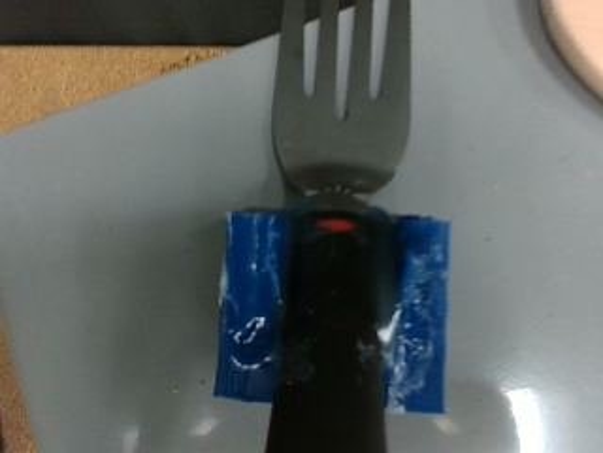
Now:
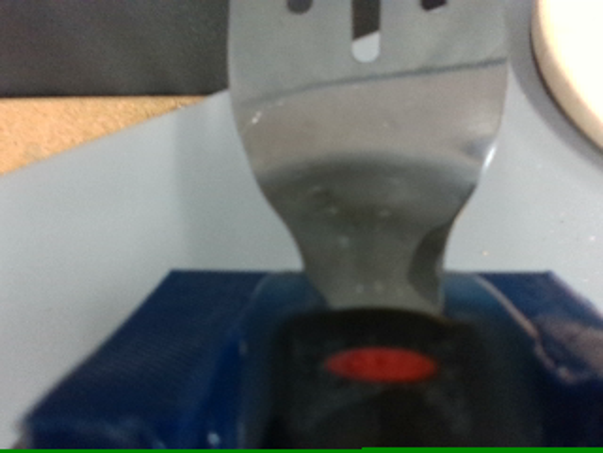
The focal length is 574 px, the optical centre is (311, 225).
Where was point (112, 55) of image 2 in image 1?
[130, 4]
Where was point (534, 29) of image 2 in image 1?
out of view
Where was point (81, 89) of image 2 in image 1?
[99, 37]
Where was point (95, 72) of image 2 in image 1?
[113, 21]
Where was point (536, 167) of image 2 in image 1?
[542, 111]
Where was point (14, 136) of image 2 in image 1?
[33, 83]
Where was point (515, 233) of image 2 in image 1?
[521, 169]
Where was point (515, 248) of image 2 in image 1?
[520, 182]
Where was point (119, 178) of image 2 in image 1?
[171, 113]
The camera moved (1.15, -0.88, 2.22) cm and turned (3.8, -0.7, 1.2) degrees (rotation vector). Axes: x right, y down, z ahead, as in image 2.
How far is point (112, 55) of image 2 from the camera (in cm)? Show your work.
In image 1: (130, 4)
Lens distortion: small
Corrected for the turn = (130, 4) rotated by (-3.8, 0.7, -1.2) degrees = (138, 51)
Disparity in x = 138 − 112 = 26 px
Pixels from centre = 138 − 311 = -173 px
Depth = (focal length × move right − pixels from centre × move ahead) ÷ disparity = (574 × 1.15 − (-173) × 2.22) ÷ 26 = (660.1 − (-384.06)) ÷ 26 = 1044.16 ÷ 26 = 40.2 cm
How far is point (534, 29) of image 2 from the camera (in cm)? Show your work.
In image 1: out of view, so can't triangulate
Depth by eye ≈ 16.6 cm
